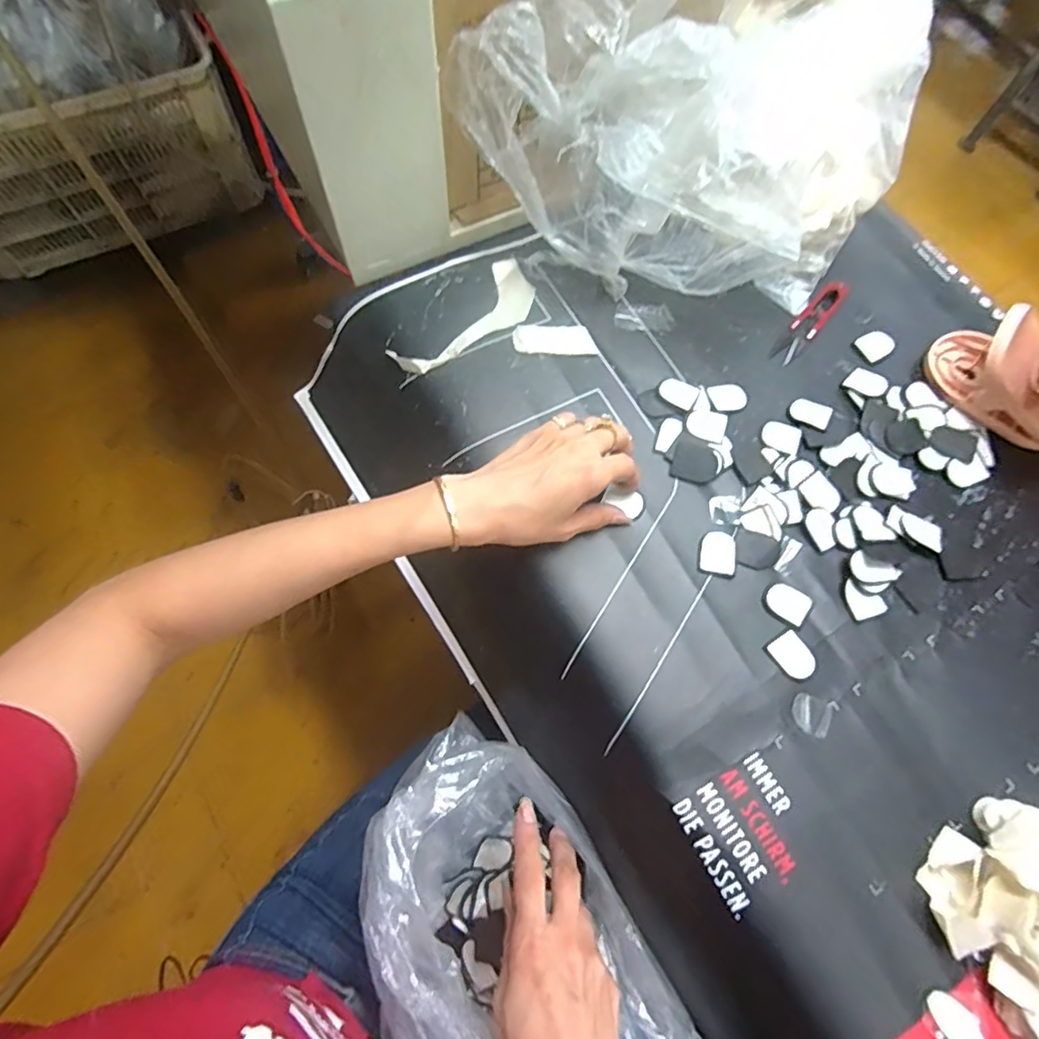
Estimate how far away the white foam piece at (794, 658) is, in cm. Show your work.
Endpoints: (777, 637), (809, 677)
Actual size: about 3.7 cm
Apparent size = sqrt((809 - 777)^2 + (677 - 637)^2) = 51 px
Focal length: about 560 px
Distance from the camera = focal length * actual size / apparent size = 560 * 3.7 / 51 = 40.6 cm
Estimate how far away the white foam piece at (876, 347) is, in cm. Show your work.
Endpoints: (862, 359), (891, 336)
Actual size: about 3.2 cm
Apparent size = sqrt((891 - 862)^2 + (359 - 336)^2) = 37 px
Distance from the camera = focal length * actual size / apparent size = 560 * 3.2 / 37 = 48.4 cm
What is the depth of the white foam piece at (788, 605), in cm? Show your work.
Endpoints: (766, 592), (807, 615)
Actual size: about 3.5 cm
Apparent size = sqrt((807 - 766)^2 + (615 - 592)^2) = 47 px
Distance from the camera = focal length * actual size / apparent size = 560 * 3.5 / 47 = 41.7 cm
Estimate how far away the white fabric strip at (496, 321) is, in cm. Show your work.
Endpoints: (406, 374), (526, 277)
Actual size: about 13.1 cm
Apparent size = sqrt((526 - 406)^2 + (374 - 277)^2) = 154 px
Distance from the camera = focal length * actual size / apparent size = 560 * 13.1 / 154 = 47.6 cm
